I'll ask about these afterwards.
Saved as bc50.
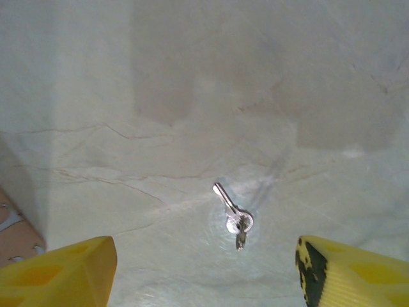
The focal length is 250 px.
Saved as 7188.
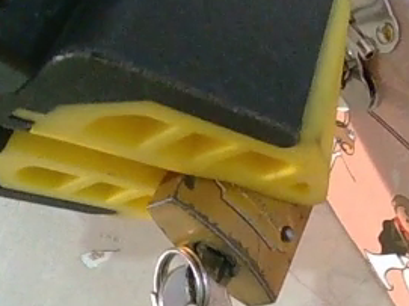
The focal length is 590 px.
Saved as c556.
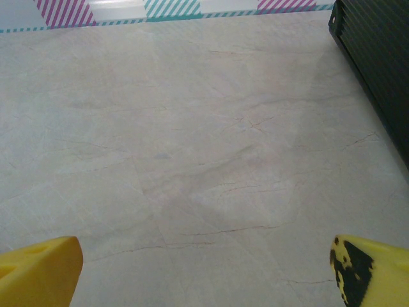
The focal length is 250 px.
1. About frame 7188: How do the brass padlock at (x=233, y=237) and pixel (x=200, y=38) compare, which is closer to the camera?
pixel (x=200, y=38)
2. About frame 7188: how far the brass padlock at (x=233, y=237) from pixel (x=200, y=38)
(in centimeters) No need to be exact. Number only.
4
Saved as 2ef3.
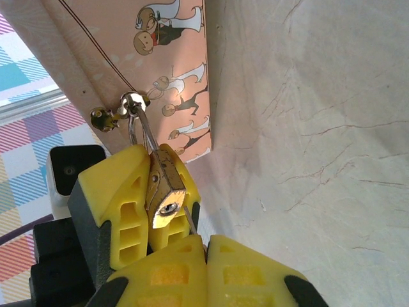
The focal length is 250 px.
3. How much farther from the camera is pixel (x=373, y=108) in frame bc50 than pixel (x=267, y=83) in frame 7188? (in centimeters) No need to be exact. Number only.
3
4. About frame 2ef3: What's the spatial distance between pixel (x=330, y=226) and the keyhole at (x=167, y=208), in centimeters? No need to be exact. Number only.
9
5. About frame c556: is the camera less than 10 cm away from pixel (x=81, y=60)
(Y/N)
N
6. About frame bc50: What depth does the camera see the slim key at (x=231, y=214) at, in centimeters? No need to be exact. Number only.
15
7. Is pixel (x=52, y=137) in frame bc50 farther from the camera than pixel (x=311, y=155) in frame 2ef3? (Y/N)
Y
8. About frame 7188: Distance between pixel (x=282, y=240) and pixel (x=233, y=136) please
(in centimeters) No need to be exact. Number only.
4
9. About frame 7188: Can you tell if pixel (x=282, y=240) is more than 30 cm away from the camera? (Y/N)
N
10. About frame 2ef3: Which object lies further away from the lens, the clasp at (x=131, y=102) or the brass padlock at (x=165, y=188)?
clasp
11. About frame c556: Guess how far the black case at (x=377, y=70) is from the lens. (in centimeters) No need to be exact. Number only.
20
